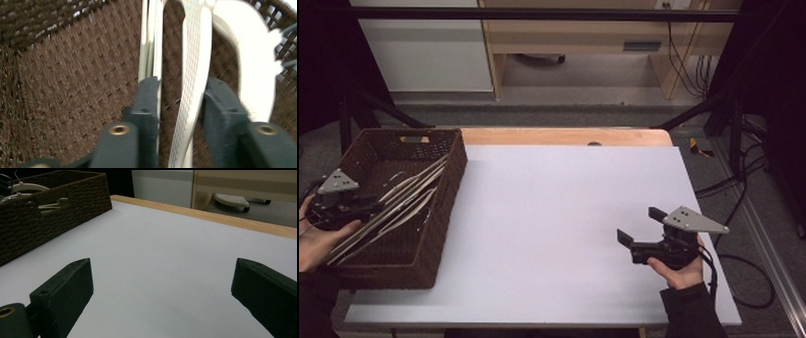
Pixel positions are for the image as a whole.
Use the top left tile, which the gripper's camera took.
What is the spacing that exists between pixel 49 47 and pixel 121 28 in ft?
0.326

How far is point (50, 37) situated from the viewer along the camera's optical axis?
11.96 inches

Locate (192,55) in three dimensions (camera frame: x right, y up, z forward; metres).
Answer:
(0.020, 0.013, 0.097)

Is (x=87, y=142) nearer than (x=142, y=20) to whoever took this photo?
Yes

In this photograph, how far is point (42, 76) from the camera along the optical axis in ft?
0.910

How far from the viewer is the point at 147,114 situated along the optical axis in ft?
0.252

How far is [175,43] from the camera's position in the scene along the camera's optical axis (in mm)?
259

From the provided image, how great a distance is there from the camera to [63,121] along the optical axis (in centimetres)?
24.4

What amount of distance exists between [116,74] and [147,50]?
4.5cm

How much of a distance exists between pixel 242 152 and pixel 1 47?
0.293 meters

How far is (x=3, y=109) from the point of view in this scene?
21.6 cm

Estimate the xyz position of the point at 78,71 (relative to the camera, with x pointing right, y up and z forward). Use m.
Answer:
(-0.084, 0.015, 0.269)

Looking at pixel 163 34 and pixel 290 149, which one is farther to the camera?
pixel 163 34

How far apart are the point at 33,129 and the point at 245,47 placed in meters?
0.232

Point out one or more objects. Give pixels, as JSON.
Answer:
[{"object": "white plastic hanger", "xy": [190, 56]}]

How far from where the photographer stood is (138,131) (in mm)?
71

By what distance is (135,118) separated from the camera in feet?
0.254

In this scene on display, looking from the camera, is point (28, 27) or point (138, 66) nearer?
point (138, 66)
